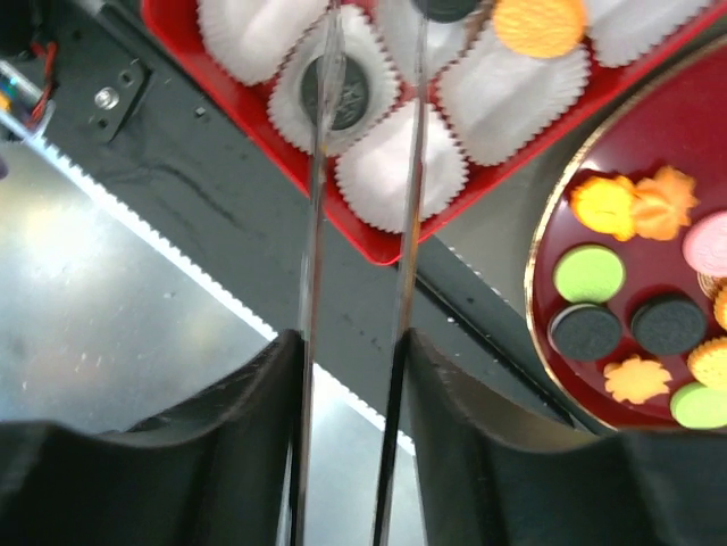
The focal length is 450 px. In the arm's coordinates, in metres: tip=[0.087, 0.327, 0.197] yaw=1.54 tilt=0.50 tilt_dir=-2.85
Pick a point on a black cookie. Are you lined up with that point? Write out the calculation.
Black cookie: at (670, 323)
Going straight down, the gripper lands at: (399, 207)
Offset right in the image ≈ 0.192 m
Offset up in the image ≈ -0.071 m
Image right, in the arm's axes = (cos(yaw), sin(yaw)) = (cos(1.54), sin(1.54)) = (0.031, 1.000)
Image up, in the arm's axes = (-sin(yaw), cos(yaw)) = (-1.000, 0.031)
Move = offset right × image right + offset up × image up = 0.192 × (0.031, 1.000) + (-0.071) × (-1.000, 0.031) = (0.077, 0.190) m
New position = tip + move = (0.087, 0.327) + (0.077, 0.190) = (0.164, 0.517) m
Distance to move = √(0.077² + 0.190²) = 0.205 m
Lined up (within 0.02 m)? 0.205 ≥ 0.02, so no
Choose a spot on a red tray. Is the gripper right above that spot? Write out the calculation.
Red tray: at (170, 19)
Going straight down, the gripper lands at: (399, 207)
Offset right in the image ≈ -0.128 m
Offset up in the image ≈ 0.111 m
Image right, in the arm's axes = (cos(yaw), sin(yaw)) = (cos(1.54), sin(1.54)) = (0.031, 1.000)
Image up, in the arm's axes = (-sin(yaw), cos(yaw)) = (-1.000, 0.031)
Move = offset right × image right + offset up × image up = -0.128 × (0.031, 1.000) + 0.111 × (-1.000, 0.031) = (-0.115, -0.125) m
New position = tip + move = (0.087, 0.327) + (-0.115, -0.125) = (-0.028, 0.202) m
Distance to move = √((-0.115)² + (-0.125)²) = 0.170 m
Lined up (within 0.02 m)? 0.170 ≥ 0.02, so no
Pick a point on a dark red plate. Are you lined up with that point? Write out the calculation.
Dark red plate: at (673, 124)
Going straight down, the gripper lands at: (399, 207)
Offset right in the image ≈ 0.162 m
Offset up in the image ≈ 0.058 m
Image right, in the arm's axes = (cos(yaw), sin(yaw)) = (cos(1.54), sin(1.54)) = (0.031, 1.000)
Image up, in the arm's axes = (-sin(yaw), cos(yaw)) = (-1.000, 0.031)
Move = offset right × image right + offset up × image up = 0.162 × (0.031, 1.000) + 0.058 × (-1.000, 0.031) = (-0.053, 0.164) m
New position = tip + move = (0.087, 0.327) + (-0.053, 0.164) = (0.034, 0.491) m
Distance to move = √((-0.053)² + 0.164²) = 0.172 m
Lined up (within 0.02 m)? 0.172 ≥ 0.02, so no
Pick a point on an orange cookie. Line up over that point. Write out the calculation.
Orange cookie: at (541, 29)
Going straight down, the gripper lands at: (399, 207)
Offset right in the image ≈ 0.074 m
Offset up in the image ≈ 0.106 m
Image right, in the arm's axes = (cos(yaw), sin(yaw)) = (cos(1.54), sin(1.54)) = (0.031, 1.000)
Image up, in the arm's axes = (-sin(yaw), cos(yaw)) = (-1.000, 0.031)
Move = offset right × image right + offset up × image up = 0.074 × (0.031, 1.000) + 0.106 × (-1.000, 0.031) = (-0.104, 0.077) m
New position = tip + move = (0.087, 0.327) + (-0.104, 0.077) = (-0.017, 0.404) m
Distance to move = √((-0.104)² + 0.077²) = 0.129 m
Lined up already (within 0.02 m)? 0.129 ≥ 0.02, so no
